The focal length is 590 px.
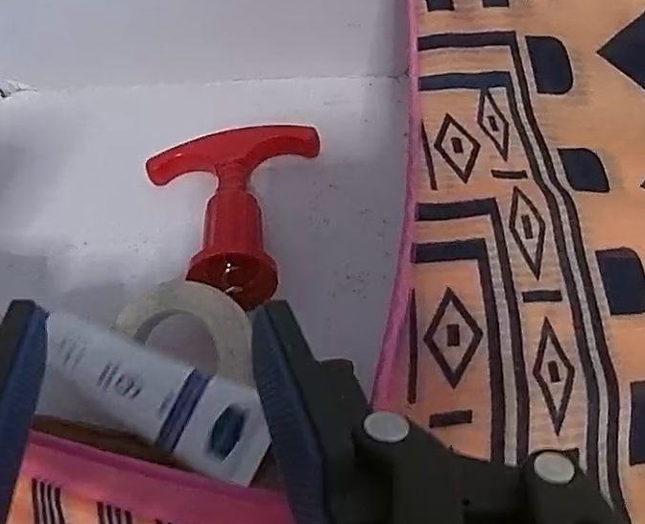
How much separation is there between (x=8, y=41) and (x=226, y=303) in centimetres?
24.3

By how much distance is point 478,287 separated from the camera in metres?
0.240

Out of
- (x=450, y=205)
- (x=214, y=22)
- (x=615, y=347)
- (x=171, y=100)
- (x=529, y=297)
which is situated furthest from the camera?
(x=171, y=100)

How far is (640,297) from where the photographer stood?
8.79 inches

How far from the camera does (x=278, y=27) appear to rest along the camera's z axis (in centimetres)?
28.9

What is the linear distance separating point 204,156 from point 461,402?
0.164 metres

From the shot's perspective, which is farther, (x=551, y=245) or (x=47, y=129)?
(x=47, y=129)

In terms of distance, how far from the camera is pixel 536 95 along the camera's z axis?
0.290 metres

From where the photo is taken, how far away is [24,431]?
85 millimetres

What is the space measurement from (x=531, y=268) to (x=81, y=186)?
229 mm

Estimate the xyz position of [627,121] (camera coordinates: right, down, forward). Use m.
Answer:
(0.164, -0.063, 0.275)

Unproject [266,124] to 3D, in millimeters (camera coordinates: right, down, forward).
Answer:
(-28, -71, 301)

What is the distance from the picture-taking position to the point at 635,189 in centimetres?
25.4

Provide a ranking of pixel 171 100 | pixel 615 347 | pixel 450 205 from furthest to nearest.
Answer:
pixel 171 100 > pixel 450 205 > pixel 615 347

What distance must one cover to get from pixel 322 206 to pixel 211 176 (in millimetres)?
62

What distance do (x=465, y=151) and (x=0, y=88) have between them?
30.4 cm

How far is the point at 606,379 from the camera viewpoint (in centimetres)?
20.4

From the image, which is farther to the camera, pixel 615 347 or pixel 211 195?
pixel 211 195

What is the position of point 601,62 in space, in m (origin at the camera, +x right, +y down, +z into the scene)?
(0.153, -0.093, 0.274)

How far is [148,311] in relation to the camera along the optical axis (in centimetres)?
21.6

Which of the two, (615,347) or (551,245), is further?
(551,245)

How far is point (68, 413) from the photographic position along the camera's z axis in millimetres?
220

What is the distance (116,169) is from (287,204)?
0.100 meters
